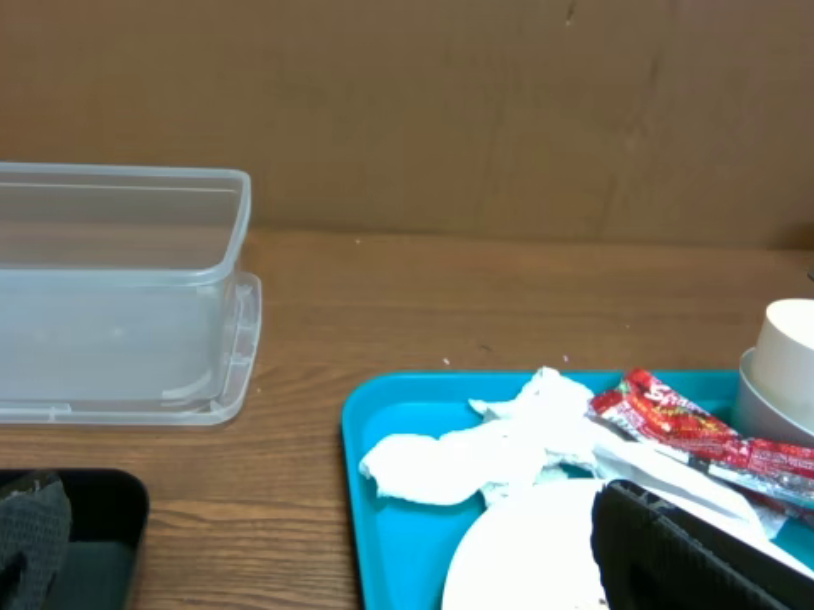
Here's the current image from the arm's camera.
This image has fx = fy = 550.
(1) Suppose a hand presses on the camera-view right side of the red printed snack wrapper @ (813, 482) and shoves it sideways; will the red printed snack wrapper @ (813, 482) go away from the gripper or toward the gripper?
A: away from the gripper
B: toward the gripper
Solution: B
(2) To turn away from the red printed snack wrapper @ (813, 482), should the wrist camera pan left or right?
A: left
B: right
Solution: A
